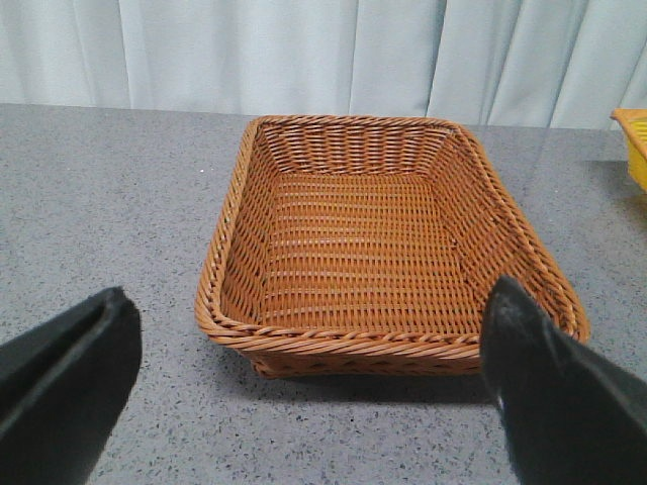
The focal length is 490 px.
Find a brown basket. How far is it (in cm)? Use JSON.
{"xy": [369, 231], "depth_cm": 47.1}
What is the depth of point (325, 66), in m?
0.694
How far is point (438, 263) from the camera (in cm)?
43.6
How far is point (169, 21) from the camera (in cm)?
65.0
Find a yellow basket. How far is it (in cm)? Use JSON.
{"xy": [632, 120], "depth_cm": 56.7}
